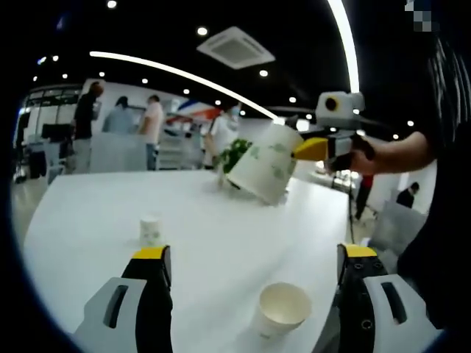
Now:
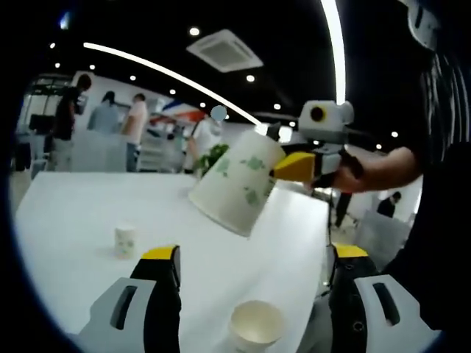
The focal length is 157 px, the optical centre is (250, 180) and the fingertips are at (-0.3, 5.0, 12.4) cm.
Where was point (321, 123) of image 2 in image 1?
[335, 112]
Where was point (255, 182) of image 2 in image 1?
[280, 162]
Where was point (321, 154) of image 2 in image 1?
[333, 139]
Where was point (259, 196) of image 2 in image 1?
[284, 173]
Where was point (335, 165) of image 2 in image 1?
[347, 147]
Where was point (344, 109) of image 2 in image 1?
[355, 98]
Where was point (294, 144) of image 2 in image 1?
[311, 132]
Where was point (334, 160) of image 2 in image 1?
[346, 143]
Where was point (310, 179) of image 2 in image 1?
[326, 161]
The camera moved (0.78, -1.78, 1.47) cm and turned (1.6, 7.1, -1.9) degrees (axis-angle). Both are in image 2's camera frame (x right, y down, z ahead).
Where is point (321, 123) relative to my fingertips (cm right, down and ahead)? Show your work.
Match in image 1: (335, 112)
Lens distortion: too large to triangulate
Depth by eye ~ 20.4 cm
Right of the camera ~ 10.4 cm
Down from the camera ~ -8.4 cm
Offset = (right, down, depth) - fingertips = (10.4, -8.4, 20.4) - (-0.3, 5.0, 12.4) = (10.7, -13.4, 8.0) cm
Would closing now pinch that exact spot? no
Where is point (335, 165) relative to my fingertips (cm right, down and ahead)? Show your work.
Match in image 1: (347, 147)
Lens distortion: too large to triangulate
Depth by eye ~ 17.0 cm
Right of the camera ~ 10.3 cm
Down from the camera ~ -1.9 cm
Offset = (right, down, depth) - fingertips = (10.3, -1.9, 17.0) - (-0.3, 5.0, 12.4) = (10.6, -6.9, 4.6) cm
Would closing now pinch that exact spot? no
